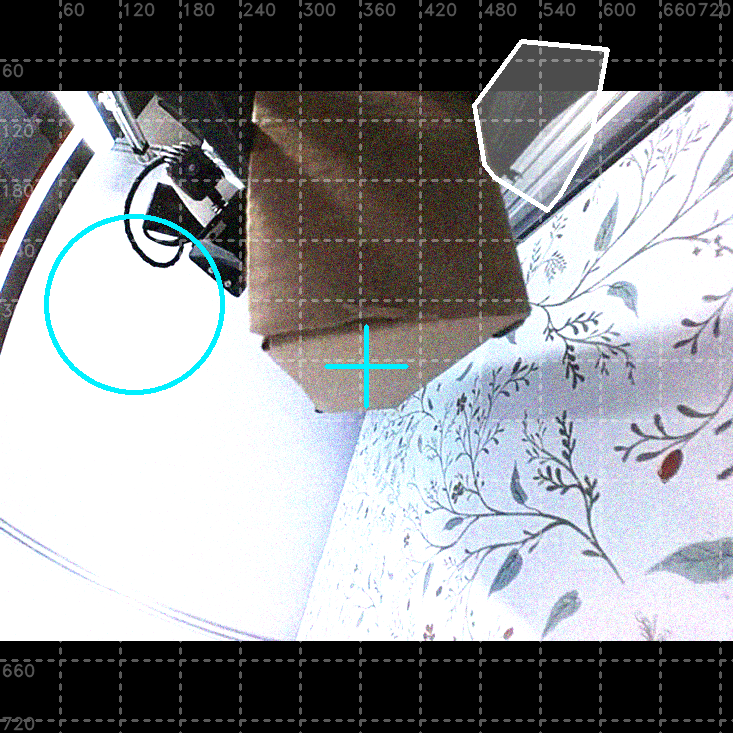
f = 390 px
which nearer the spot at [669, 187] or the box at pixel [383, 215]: box at pixel [383, 215]
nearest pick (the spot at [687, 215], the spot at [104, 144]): spot at [687, 215]
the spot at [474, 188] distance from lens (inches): 3
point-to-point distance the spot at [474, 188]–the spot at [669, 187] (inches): 5
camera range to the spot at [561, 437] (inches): 6
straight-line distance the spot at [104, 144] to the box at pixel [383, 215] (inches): 38
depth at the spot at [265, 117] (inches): 3
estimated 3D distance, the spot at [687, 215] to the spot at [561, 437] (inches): 4
